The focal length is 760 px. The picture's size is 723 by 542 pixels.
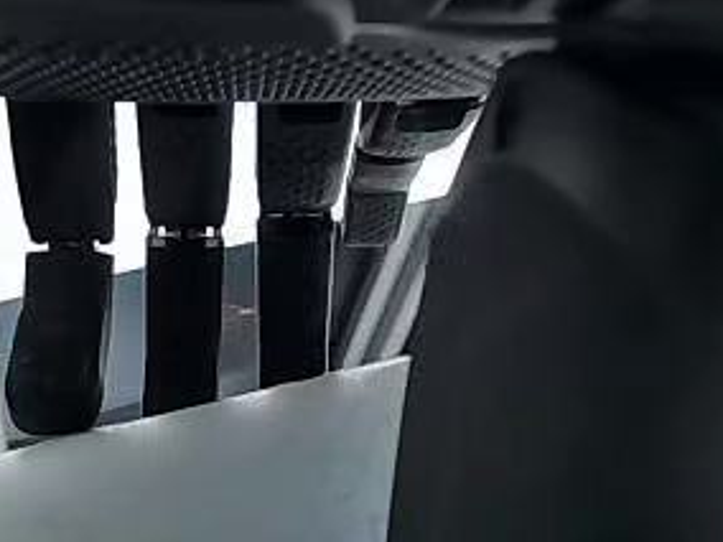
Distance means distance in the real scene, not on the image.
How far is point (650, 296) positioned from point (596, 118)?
0.040 feet

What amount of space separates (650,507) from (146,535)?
65 mm

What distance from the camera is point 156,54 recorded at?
0.066 metres

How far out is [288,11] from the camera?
5.9cm

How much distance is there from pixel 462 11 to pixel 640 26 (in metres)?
0.012

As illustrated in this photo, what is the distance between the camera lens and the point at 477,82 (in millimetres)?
73

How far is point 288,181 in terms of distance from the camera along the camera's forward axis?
0.140m

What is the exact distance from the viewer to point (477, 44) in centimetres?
6.5

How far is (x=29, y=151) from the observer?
109 millimetres

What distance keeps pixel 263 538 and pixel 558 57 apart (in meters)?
0.068

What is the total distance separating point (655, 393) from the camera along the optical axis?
54 mm

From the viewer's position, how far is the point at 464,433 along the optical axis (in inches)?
2.51

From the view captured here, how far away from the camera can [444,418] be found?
66mm

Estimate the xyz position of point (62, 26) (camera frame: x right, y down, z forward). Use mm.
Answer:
(-24, -20, 60)

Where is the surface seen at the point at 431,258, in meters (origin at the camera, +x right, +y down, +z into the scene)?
(0.006, -0.001, 0.066)

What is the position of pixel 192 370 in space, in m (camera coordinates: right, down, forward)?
(-0.031, 0.018, 0.137)

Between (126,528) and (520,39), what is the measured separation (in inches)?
2.97
